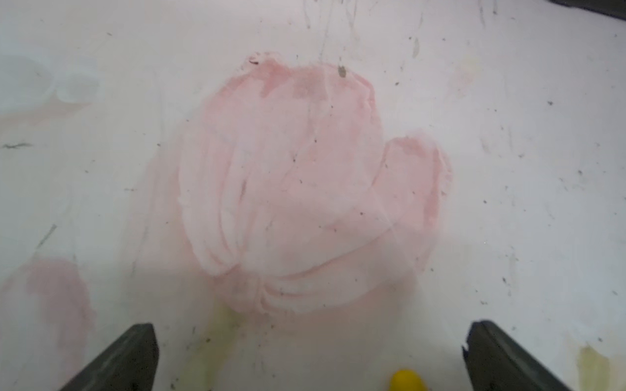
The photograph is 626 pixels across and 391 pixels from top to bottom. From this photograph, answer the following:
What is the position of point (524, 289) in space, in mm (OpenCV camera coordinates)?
(82, 33, 134)

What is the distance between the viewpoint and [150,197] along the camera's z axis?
126mm

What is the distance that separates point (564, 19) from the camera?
18.7 cm

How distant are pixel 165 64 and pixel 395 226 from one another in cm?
12.0

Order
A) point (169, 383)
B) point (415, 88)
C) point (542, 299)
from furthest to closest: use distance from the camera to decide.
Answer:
point (415, 88) → point (542, 299) → point (169, 383)

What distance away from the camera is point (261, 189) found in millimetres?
132

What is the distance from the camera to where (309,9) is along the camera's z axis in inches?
6.50

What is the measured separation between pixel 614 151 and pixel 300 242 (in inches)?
6.29

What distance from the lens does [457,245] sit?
0.14 metres

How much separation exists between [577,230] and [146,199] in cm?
17.8

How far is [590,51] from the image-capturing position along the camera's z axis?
18.1cm

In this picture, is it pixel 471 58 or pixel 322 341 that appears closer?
pixel 322 341

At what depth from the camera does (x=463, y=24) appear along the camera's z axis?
0.18 metres

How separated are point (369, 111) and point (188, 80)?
0.08 m

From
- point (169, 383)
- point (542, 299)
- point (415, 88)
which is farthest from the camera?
point (415, 88)

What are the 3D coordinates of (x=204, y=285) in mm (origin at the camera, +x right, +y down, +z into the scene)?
(-38, 28, 119)

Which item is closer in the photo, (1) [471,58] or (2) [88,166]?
(2) [88,166]

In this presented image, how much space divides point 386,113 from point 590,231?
9.9 cm

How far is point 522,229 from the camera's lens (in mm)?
142

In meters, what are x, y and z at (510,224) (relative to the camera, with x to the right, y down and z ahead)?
(0.083, 0.010, 0.142)

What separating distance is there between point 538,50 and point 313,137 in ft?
0.46

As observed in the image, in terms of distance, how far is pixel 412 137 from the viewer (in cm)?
14.9

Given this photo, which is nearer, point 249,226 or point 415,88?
point 249,226
